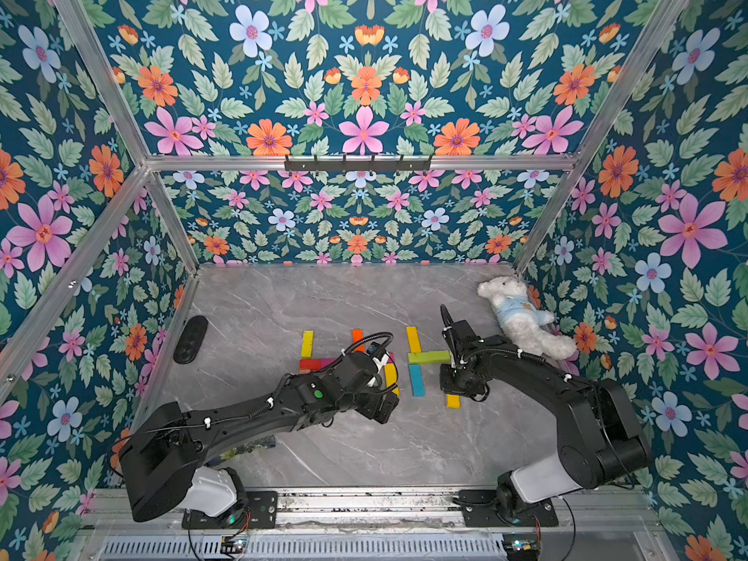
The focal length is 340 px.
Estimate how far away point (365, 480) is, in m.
0.797
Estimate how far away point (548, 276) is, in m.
1.117
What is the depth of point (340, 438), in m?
0.857
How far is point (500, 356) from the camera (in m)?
0.614
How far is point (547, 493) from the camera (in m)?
0.576
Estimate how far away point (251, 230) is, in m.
1.154
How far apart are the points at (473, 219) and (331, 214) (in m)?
0.466
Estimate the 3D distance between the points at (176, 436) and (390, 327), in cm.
71.4
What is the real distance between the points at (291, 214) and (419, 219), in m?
0.418
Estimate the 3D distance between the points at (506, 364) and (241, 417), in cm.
44.7
